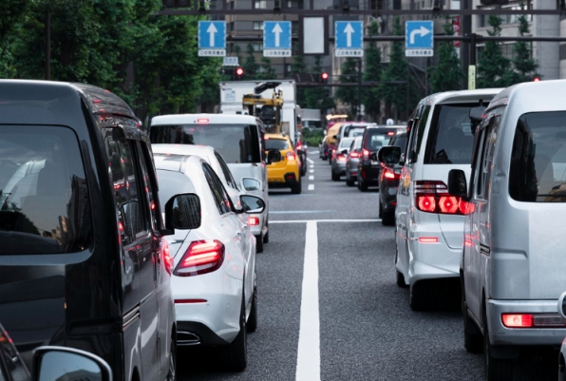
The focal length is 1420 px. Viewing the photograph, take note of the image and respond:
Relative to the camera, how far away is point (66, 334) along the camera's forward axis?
536 cm

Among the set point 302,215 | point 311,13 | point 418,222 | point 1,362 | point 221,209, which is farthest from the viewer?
point 311,13

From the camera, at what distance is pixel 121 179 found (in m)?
6.01

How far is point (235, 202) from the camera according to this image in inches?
495

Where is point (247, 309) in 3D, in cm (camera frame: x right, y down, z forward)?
(-27, 89, 1064)

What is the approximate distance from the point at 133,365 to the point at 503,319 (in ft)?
10.4

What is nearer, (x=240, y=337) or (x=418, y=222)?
(x=240, y=337)

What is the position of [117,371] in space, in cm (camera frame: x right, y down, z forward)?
(-64, 70, 556)

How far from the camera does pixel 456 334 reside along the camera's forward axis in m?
11.8

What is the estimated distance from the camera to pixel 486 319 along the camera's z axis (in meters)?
8.72

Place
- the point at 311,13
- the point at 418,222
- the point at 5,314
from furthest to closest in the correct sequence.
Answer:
the point at 311,13 > the point at 418,222 > the point at 5,314

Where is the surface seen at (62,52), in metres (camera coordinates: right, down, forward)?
(-8.02, -5.00, 51.66)

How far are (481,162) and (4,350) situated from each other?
6.88 metres

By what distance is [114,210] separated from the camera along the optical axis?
5519 millimetres

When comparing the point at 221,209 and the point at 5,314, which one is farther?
the point at 221,209

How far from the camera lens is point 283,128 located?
200 feet

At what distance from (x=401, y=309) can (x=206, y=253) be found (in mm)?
4492

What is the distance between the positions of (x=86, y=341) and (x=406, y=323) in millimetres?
7361

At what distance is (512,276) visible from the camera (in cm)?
847

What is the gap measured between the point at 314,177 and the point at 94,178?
4889cm

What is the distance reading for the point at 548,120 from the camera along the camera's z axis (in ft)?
28.1

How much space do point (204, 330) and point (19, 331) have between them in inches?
156

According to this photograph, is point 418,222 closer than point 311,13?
Yes
